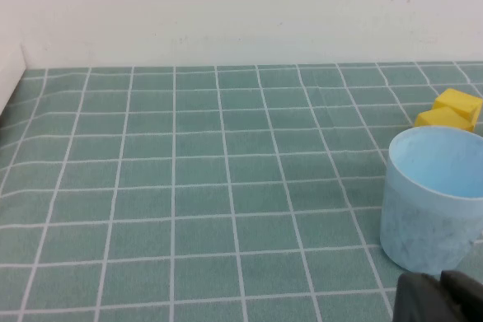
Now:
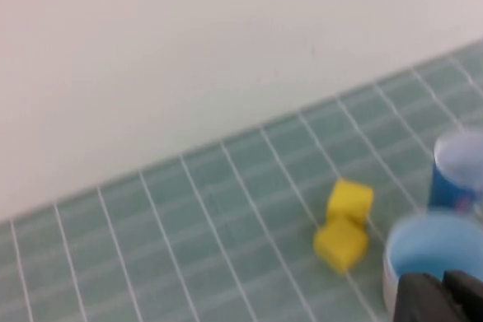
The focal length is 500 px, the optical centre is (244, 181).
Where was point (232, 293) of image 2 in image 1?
[320, 153]
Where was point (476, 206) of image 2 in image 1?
out of view
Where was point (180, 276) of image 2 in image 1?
[272, 130]
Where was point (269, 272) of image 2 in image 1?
[360, 147]
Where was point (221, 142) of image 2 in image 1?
[335, 64]
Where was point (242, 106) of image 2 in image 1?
[366, 31]
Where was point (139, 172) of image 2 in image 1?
[254, 65]
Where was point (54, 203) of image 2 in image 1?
[172, 67]
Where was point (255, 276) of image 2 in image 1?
[345, 146]
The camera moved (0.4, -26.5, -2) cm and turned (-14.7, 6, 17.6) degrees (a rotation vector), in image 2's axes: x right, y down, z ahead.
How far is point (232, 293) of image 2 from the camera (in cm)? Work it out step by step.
Match in image 1: (320, 153)
Lens distortion: small
Corrected for the turn = (320, 153) rotated by (14.7, -6, -17.6) degrees = (237, 7)
Shift in y = 7 - 293 = -286 px
Pixels from centre = 7 - 181 = -174 px
Depth = (focal length · move down - pixels from centre · move ahead) / shift = (500 · (-26.5) - (-174) · (-2)) / (-286) = (-13250 - 348) / (-286) = -13598 / (-286) = 47.5 cm
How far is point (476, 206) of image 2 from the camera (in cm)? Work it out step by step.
Match in image 1: out of view, so can't triangulate
Depth by eye ≈ 49.1 cm
